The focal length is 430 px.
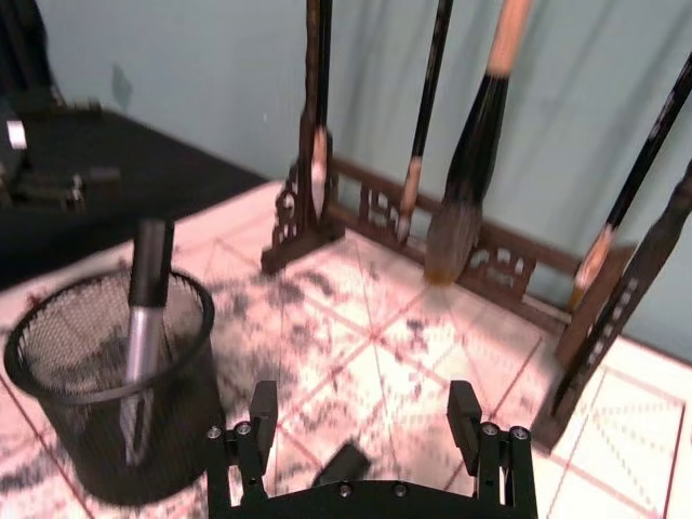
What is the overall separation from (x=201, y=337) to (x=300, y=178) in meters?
0.20

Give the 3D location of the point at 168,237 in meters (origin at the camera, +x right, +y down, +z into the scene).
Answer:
(-0.090, -0.011, 0.217)

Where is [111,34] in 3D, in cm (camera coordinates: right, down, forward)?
(-36.0, -35.1, 65.5)

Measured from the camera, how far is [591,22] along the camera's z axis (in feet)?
0.96

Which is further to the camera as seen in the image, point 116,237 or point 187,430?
point 116,237

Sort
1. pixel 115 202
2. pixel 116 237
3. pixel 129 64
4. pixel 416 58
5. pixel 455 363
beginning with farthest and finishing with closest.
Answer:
pixel 129 64
pixel 115 202
pixel 116 237
pixel 416 58
pixel 455 363

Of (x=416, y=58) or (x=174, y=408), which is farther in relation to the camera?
(x=416, y=58)

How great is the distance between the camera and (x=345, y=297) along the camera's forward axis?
1.207ft

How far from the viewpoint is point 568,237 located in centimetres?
36.0

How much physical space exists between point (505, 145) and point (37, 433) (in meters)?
0.40

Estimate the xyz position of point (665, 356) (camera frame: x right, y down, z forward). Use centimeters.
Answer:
(25.5, 7.7, 33.5)

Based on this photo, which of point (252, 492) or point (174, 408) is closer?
point (252, 492)

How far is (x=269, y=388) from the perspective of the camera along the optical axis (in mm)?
155

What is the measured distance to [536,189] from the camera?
0.36m

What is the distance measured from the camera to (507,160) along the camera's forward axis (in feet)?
1.20

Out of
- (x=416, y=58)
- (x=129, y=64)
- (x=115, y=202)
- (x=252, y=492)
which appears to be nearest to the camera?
(x=252, y=492)

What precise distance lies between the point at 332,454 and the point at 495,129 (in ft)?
0.69

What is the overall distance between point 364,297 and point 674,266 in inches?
9.40

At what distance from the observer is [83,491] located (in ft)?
0.74

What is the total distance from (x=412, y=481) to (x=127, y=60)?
71.5cm

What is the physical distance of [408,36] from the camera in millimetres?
376

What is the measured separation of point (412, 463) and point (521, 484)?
145 millimetres

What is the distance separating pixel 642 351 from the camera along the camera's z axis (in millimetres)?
336
